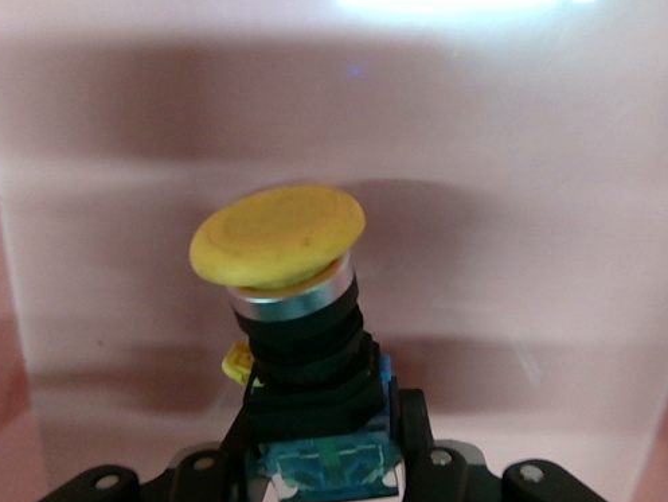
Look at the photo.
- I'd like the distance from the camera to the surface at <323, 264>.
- Approximately 11.0 centimeters.
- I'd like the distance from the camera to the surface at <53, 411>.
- Approximately 19.0 centimeters.
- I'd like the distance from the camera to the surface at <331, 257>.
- Approximately 11.0 centimeters.
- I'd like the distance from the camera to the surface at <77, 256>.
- Approximately 16.4 centimeters.
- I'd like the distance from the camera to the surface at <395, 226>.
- Approximately 15.1 centimeters.
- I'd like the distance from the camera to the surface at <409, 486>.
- Approximately 10.4 centimeters.
